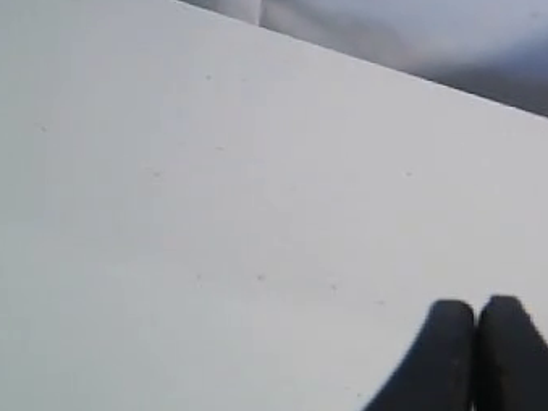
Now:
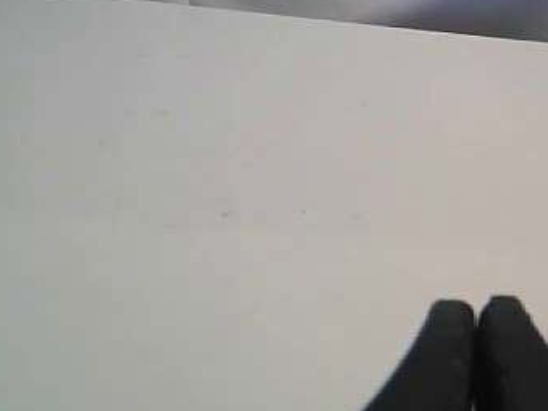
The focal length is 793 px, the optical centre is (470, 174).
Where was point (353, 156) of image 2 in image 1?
[388, 229]
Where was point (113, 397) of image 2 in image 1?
out of view
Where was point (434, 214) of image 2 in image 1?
hidden
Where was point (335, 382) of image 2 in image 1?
out of view
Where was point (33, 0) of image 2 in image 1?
out of view
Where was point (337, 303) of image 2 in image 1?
[346, 394]
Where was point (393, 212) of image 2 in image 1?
[416, 301]
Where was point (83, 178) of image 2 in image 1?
[130, 205]
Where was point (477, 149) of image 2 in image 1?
[508, 245]
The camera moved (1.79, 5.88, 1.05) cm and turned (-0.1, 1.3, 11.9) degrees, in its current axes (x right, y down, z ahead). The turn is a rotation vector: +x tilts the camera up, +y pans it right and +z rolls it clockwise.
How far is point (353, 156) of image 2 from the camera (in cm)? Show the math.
Same point in image 1: (388, 229)
Lens distortion: small
With the camera's turn undone = (388, 229) rotated by (0.1, -1.3, -11.9) degrees = (383, 245)
Disparity in y = 245 − 156 = 89 px
Pixels from centre = 245 − 174 = 71 px
Depth = (focal length × move down − pixels from centre × move ahead) / disparity = (793 × 5.88 − 71 × 1.05) / 89 = (4662.84 − 74.55) / 89 = 4588.29 / 89 = 51.6 cm
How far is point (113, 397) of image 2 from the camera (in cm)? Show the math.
Same point in image 1: out of view, so can't triangulate
Depth ≈ 33.8 cm
